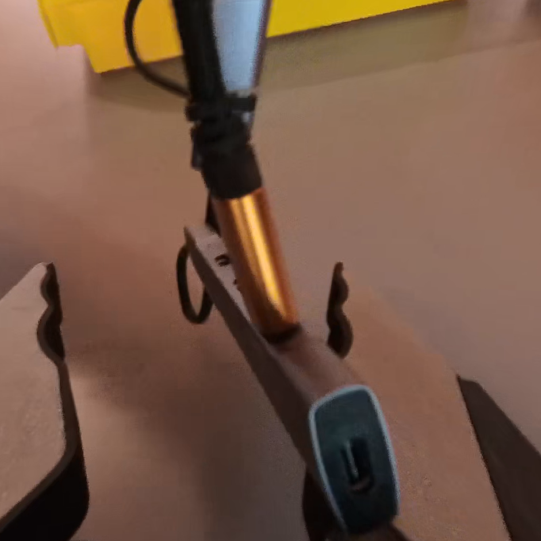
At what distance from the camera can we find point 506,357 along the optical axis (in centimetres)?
20.5

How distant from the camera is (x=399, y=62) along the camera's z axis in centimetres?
32.1

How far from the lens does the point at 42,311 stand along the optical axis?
9.8 cm

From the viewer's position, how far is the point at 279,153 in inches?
10.90

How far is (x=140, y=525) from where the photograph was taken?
6.39 inches

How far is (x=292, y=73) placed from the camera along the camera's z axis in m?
0.32

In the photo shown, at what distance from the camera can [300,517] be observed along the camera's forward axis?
16.7cm

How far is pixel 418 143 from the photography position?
27.9 centimetres

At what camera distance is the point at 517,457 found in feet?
0.26
